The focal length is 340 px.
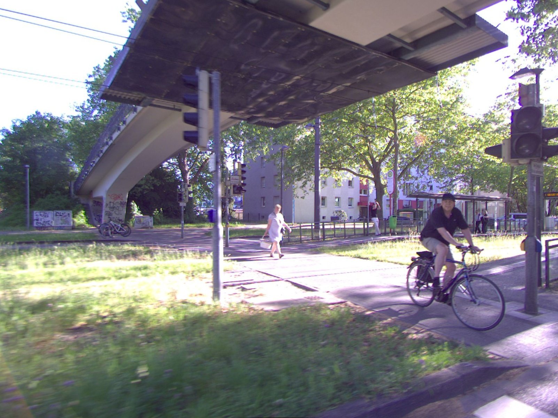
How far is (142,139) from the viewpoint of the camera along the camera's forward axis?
17.8 m

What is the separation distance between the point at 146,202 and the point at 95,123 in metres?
9.66

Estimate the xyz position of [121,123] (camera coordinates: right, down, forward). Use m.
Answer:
(-7.39, -3.84, 16.22)

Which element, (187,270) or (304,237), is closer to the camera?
(187,270)

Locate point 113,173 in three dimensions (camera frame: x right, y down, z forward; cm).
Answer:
(-1155, -235, 2410)

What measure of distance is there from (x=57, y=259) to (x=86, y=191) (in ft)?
99.3

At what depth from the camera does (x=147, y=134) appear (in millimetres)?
16897

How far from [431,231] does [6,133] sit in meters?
40.7

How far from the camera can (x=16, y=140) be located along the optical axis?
3379cm

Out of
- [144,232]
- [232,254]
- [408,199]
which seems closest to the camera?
[232,254]

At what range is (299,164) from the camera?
26549 mm

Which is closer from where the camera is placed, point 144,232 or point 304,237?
point 304,237

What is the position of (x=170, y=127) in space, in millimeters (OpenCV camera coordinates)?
(-4731, -3419, 15003)

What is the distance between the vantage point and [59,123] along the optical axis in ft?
119

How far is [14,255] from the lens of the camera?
9763 mm

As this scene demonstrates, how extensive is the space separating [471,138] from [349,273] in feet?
102

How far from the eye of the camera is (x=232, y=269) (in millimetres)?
8336

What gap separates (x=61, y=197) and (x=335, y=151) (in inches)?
981

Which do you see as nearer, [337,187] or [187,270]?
[187,270]

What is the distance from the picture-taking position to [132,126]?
16.5m

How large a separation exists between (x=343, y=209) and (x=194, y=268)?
36.7m

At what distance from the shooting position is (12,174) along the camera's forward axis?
31.7 m

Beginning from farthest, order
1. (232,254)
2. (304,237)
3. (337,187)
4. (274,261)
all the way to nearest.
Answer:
(337,187) → (304,237) → (232,254) → (274,261)
